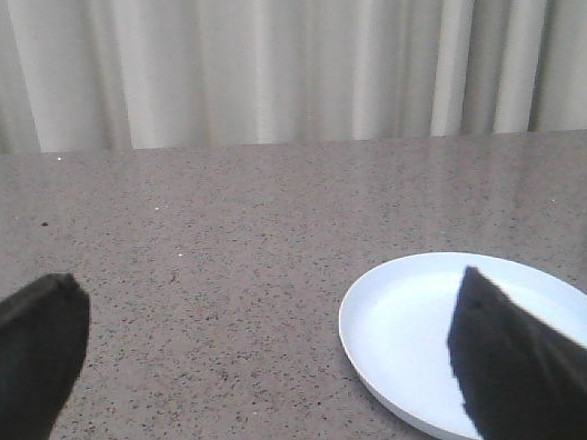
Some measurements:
Between the point at (379, 169) and the point at (86, 436), the greater distance from the camera belongs to the point at (379, 169).
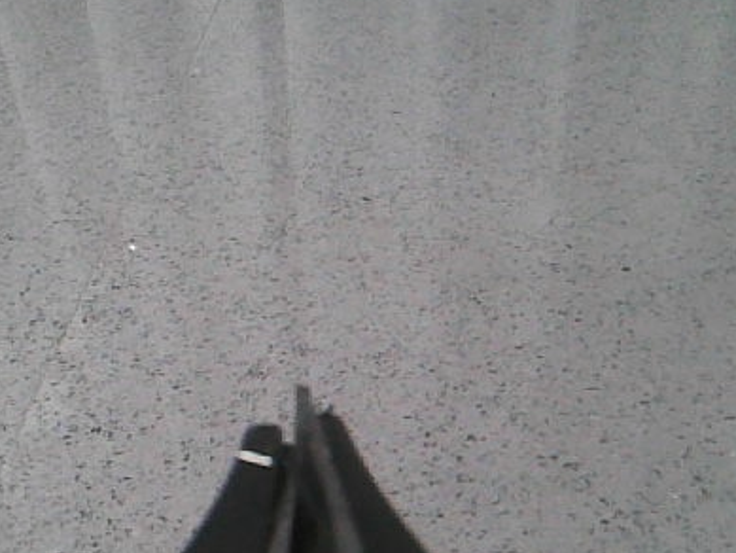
Between the point at (619, 152) and the point at (591, 319), the greater distance from the camera belongs to the point at (619, 152).
